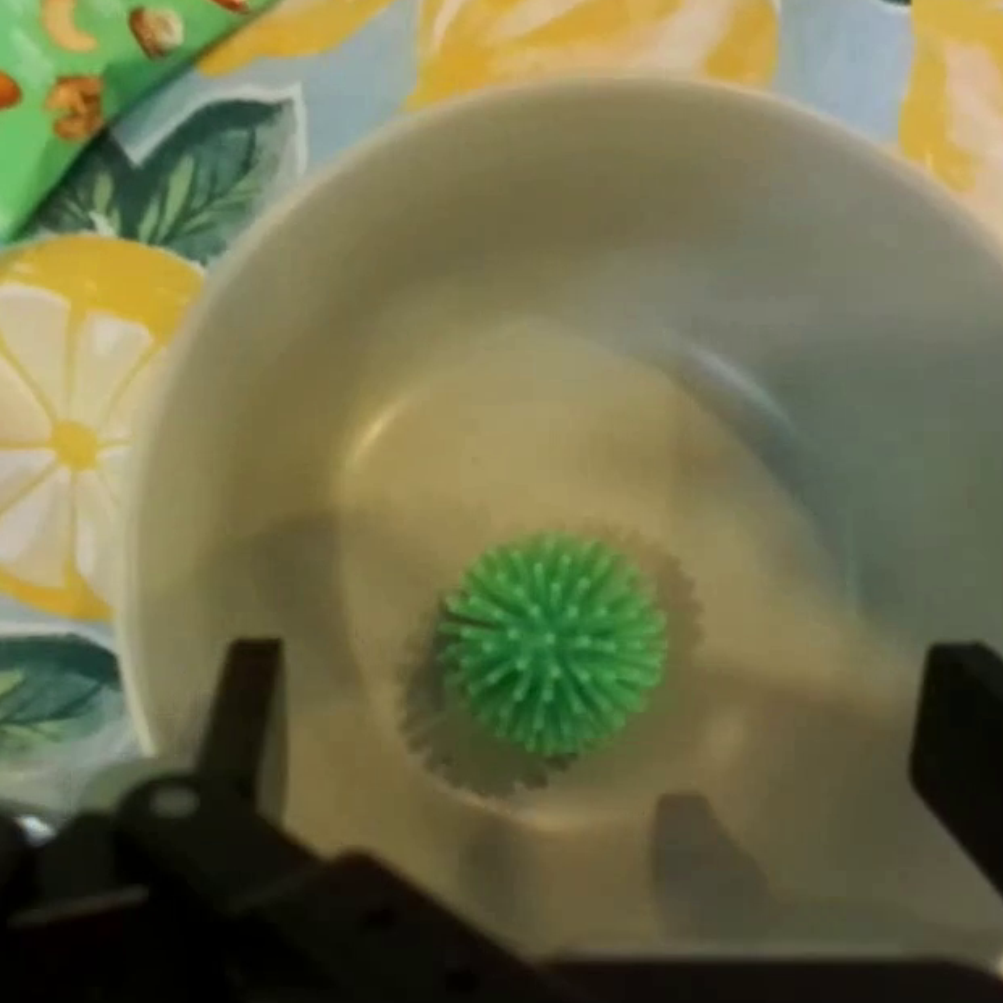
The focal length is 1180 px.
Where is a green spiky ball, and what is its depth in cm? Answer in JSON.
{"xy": [554, 645], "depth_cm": 19.8}
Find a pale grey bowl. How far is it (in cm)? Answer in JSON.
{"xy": [640, 142], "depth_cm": 18.4}
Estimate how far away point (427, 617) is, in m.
0.224
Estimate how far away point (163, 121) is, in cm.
23.7
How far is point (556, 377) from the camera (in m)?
0.228
